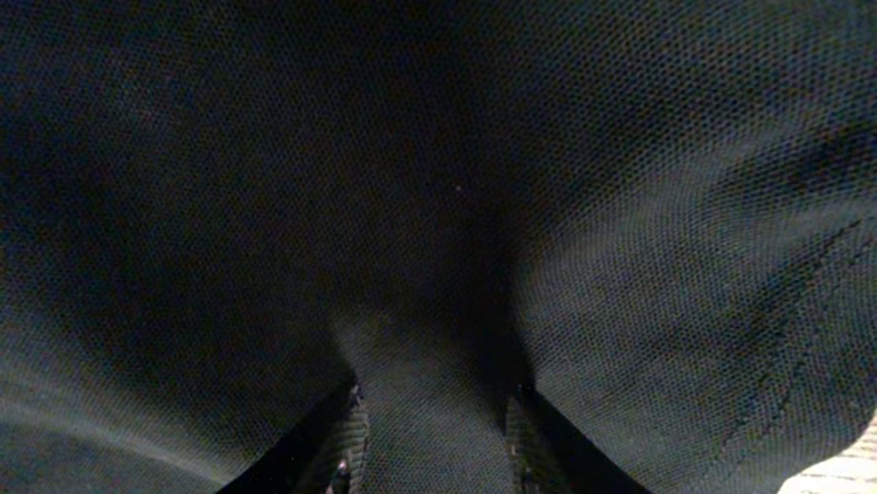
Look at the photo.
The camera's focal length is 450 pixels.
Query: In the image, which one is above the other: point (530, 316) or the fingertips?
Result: point (530, 316)
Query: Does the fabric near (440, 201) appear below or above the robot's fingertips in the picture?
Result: above
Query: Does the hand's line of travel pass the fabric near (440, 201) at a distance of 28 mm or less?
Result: no
